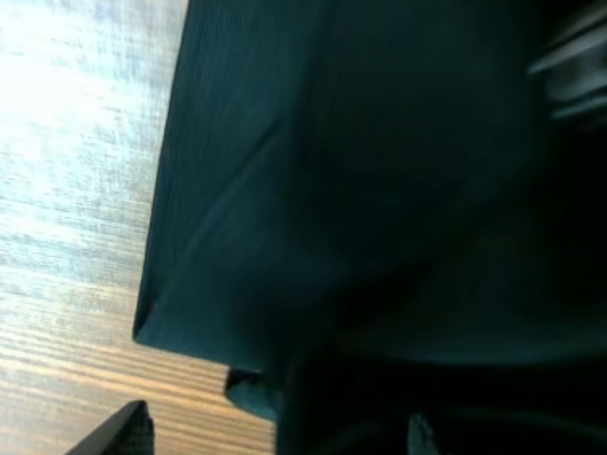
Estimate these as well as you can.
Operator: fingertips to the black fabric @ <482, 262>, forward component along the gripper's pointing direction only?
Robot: Approximately 3.4 cm.
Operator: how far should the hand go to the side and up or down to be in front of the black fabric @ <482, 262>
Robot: 4.6 cm to the right, 1.6 cm up.
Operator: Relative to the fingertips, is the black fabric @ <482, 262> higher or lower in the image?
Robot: Higher.
